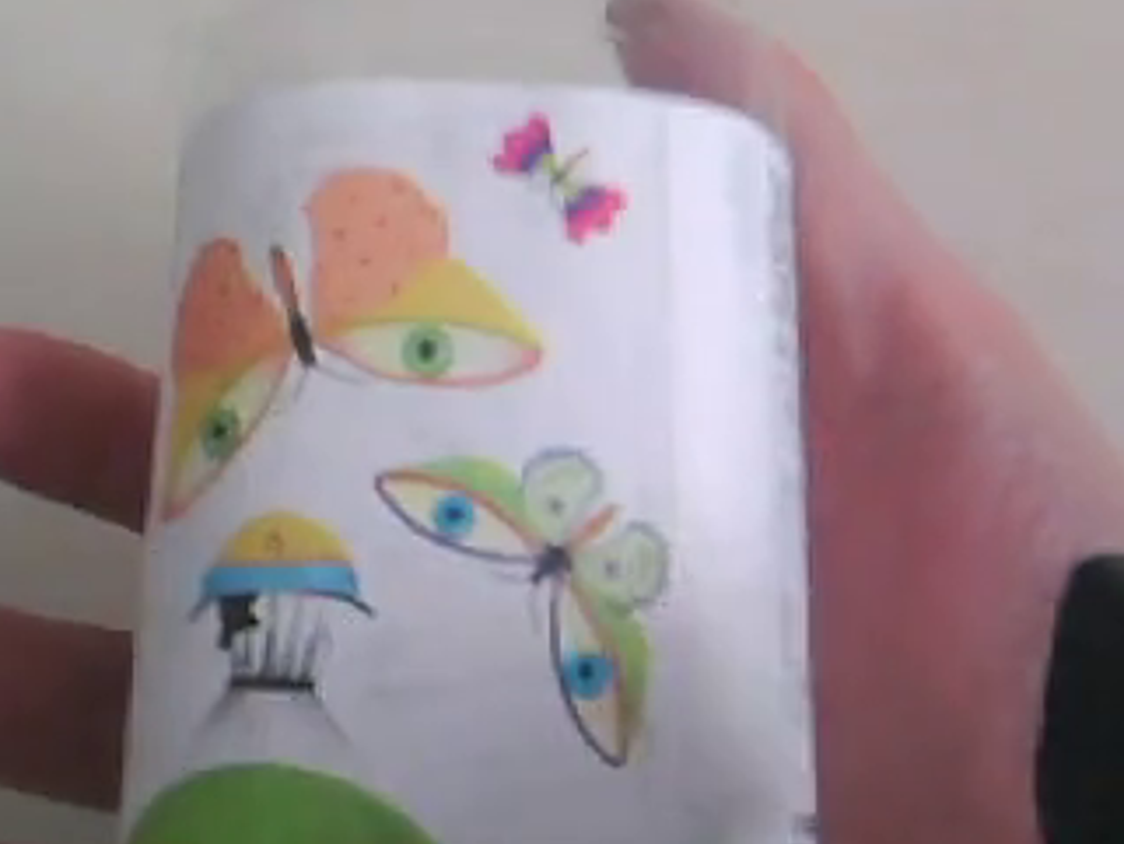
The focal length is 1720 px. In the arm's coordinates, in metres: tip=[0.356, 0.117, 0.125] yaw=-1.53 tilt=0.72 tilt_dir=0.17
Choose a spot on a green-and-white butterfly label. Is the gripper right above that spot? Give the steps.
Green-and-white butterfly label: pixel (481, 481)
Where the gripper would land: (425, 683)
Gap right in the image ~ 0.005 m
Gap up in the image ~ 0.014 m
Image right, in the arm's axes = (cos(yaw), sin(yaw)) = (cos(-1.53), sin(-1.53)) = (0.041, -0.999)
Image up, in the arm's axes = (-sin(yaw), cos(yaw)) = (0.999, 0.041)
Move = gap right * image right + gap up * image up = 0.005 * (0.041, -0.999) + 0.014 * (0.999, 0.041) = (0.014, -0.004) m
New position = tip + move = (0.356, 0.117) + (0.014, -0.004) = (0.370, 0.113) m
Length of the move = sqrt(0.014**2 + (-0.004)**2) = 0.015 m
Lined up (within 0.02 m)? 0.015 < 0.02, so yes
